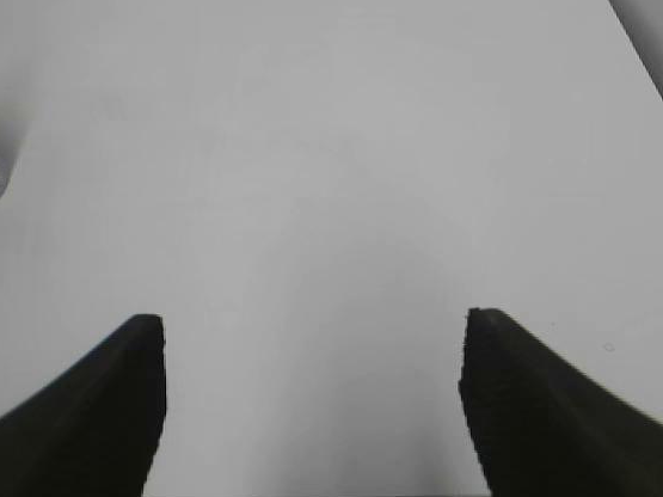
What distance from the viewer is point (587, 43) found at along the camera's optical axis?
0.549m

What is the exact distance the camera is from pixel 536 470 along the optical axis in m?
0.090

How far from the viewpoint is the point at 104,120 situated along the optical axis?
0.479m

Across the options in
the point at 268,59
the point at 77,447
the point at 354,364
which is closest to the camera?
the point at 77,447

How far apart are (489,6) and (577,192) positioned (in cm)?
24.0

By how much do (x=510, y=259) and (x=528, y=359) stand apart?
0.329 m

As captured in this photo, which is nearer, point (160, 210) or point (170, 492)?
point (170, 492)

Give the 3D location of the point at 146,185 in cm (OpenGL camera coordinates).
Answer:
(-14.0, 4.7, -44.1)

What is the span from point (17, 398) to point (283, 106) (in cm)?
29.2

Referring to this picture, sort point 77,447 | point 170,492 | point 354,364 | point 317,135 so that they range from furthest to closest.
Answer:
point 317,135, point 354,364, point 170,492, point 77,447

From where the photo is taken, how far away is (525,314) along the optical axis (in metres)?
0.387

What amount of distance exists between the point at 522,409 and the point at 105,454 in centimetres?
6.5

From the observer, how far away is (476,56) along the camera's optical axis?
0.536 m

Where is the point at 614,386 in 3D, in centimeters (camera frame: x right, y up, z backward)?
(17.0, -8.3, -36.2)

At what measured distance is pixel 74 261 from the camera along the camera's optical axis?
1.317 feet

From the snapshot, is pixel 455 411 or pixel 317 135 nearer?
pixel 455 411

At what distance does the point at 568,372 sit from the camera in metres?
0.093

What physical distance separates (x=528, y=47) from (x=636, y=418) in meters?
0.529

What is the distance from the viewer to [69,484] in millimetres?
78

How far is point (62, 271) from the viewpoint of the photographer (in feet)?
1.301

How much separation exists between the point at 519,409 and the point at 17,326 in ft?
1.185

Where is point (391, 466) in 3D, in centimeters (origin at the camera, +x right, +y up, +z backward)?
(3.3, -12.1, -33.1)

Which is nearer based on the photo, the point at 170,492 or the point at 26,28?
the point at 170,492
